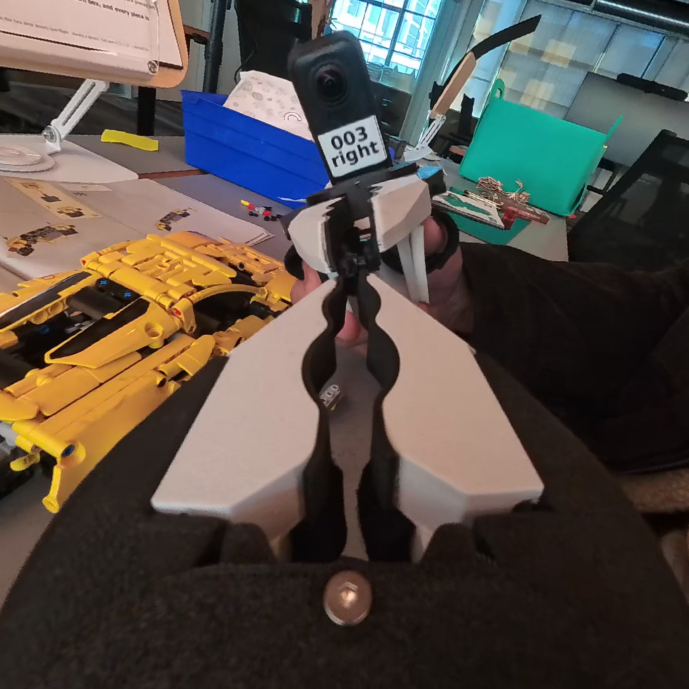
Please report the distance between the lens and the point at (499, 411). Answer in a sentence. The point at (499, 411) is at a depth of 0.081 metres.
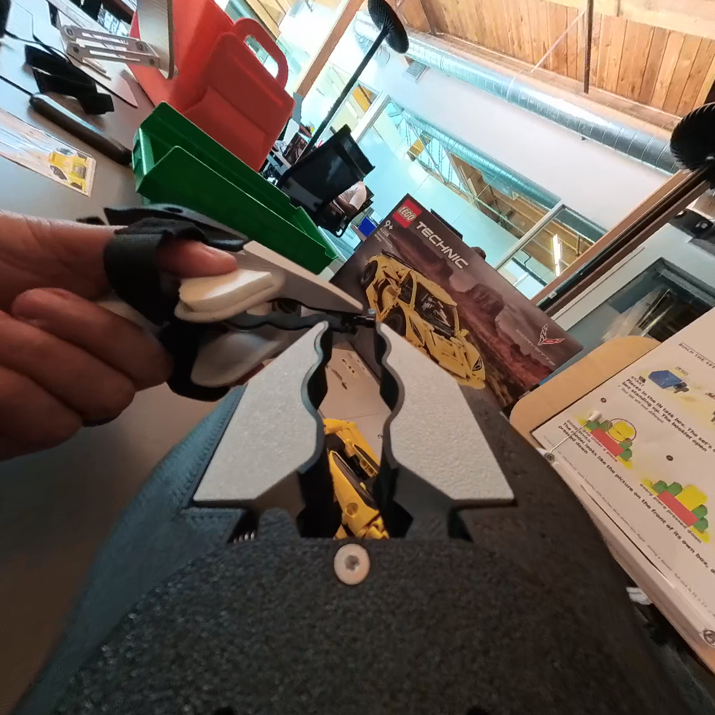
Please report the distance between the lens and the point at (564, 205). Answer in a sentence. The point at (564, 205) is at a depth of 3.481 metres.
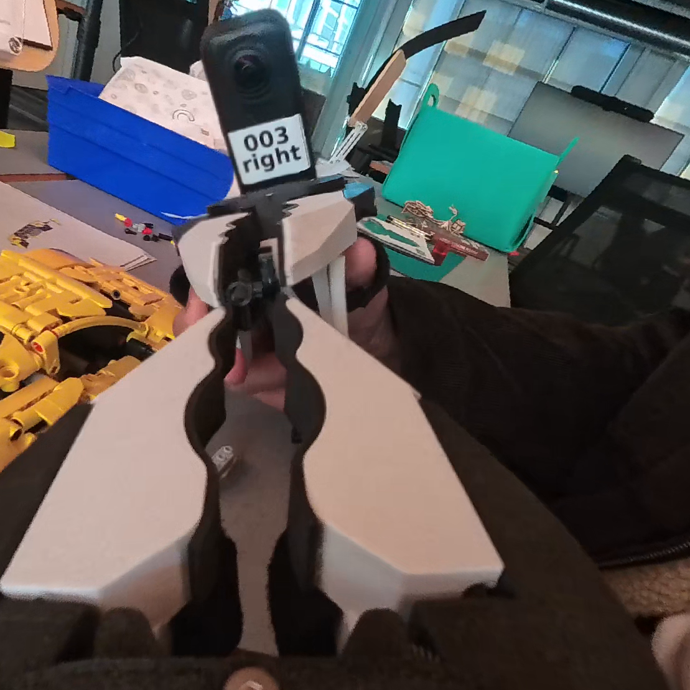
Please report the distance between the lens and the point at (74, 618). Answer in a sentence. The point at (74, 618) is at a depth of 0.055 metres.
